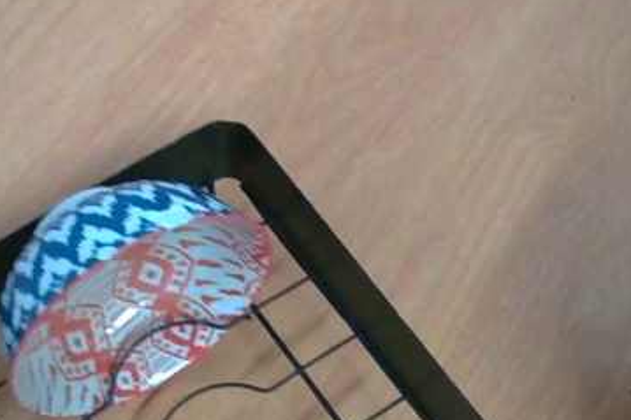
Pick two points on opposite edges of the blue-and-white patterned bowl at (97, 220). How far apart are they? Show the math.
Physical size ~ 7.8 cm
Edges: (0, 303), (183, 185)
Apparent size = sqrt((183 - 0)**2 + (303 - 185)**2) = 218 px
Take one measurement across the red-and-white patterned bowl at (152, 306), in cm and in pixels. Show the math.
Physical size ~ 11.6 cm
Edges: (16, 396), (268, 232)
Apparent size = sqrt((268 - 16)**2 + (396 - 232)**2) = 301 px
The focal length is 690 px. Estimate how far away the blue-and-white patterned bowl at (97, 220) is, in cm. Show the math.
Depth = focal length * physical size / apparent size = 690 * 7.8 / 218 = 24.7 cm
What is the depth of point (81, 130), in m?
0.376
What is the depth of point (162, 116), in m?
0.380
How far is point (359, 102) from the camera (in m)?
0.384
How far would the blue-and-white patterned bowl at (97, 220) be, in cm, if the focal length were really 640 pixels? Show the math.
Depth = focal length * physical size / apparent size = 640 * 7.8 / 218 = 22.9 cm
